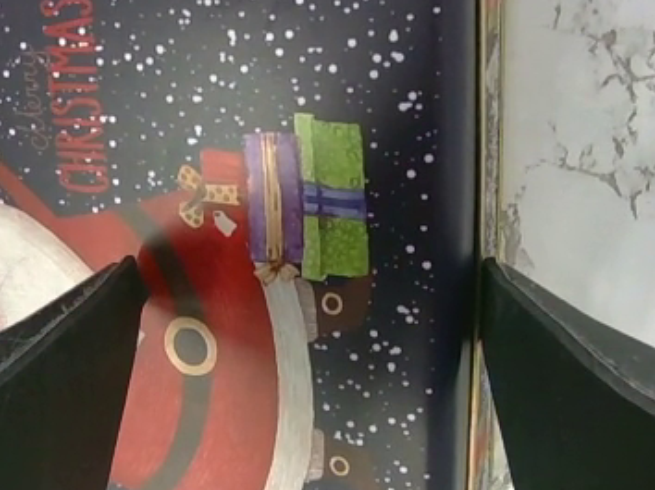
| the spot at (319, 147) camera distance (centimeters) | 13.1 |
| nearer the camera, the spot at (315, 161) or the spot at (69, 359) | spot at (69, 359) |
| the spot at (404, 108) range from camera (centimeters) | 12.4 |
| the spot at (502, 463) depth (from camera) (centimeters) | 21.0 |
